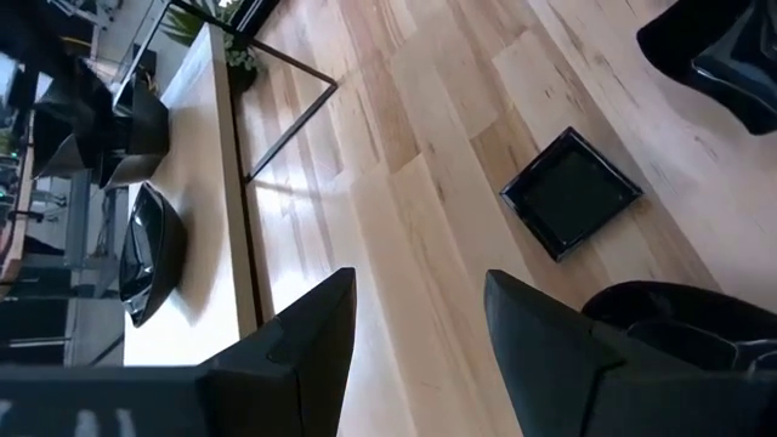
Operator: Does the width of the small square plate exceed 200 millimetres?
Robot: no
Operator: What depth does the camera see the small square plate at? [mm] Roughly is fine. Say it as you would aloud.
Robot: two hundred fifty-nine millimetres
